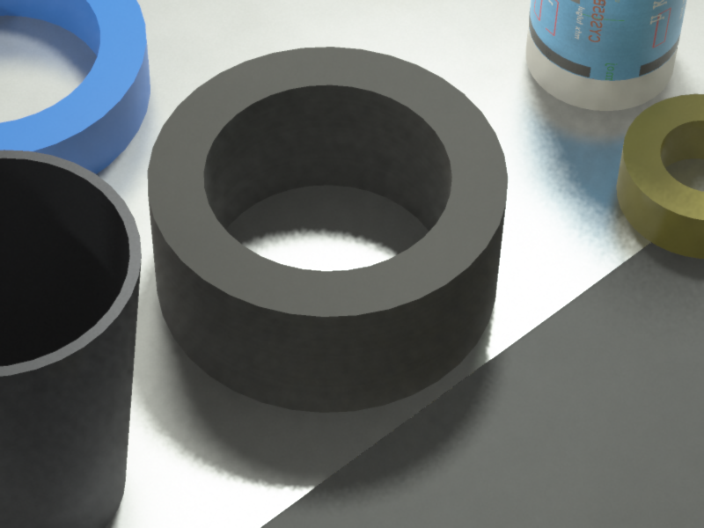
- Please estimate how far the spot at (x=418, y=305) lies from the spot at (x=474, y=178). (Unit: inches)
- 2.0 inches
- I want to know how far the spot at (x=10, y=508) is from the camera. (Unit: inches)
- 22.7 inches
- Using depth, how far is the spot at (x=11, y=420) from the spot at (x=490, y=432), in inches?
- 6.5 inches
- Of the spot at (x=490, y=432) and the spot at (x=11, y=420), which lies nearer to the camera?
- The spot at (x=11, y=420)
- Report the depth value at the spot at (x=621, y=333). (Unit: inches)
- 26.0 inches
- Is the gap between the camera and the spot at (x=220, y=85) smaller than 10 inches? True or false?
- False
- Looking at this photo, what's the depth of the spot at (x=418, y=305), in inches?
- 24.0 inches
